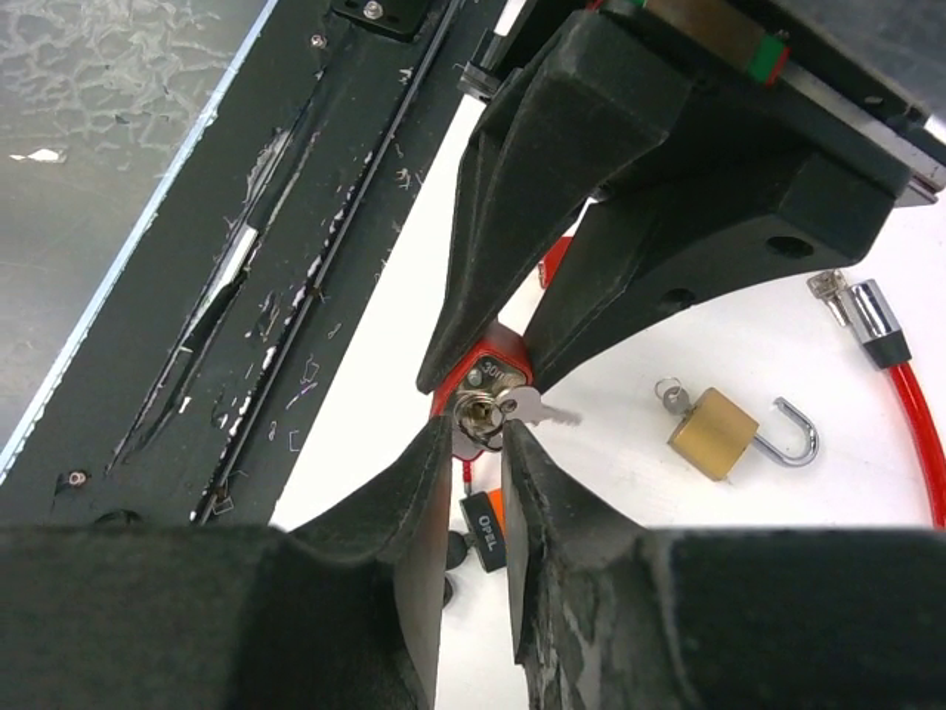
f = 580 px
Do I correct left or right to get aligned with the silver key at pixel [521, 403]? right
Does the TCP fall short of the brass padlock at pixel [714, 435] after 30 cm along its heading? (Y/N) N
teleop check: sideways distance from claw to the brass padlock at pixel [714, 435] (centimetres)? right 15.2 cm
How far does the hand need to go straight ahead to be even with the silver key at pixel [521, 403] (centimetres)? approximately 1.0 cm
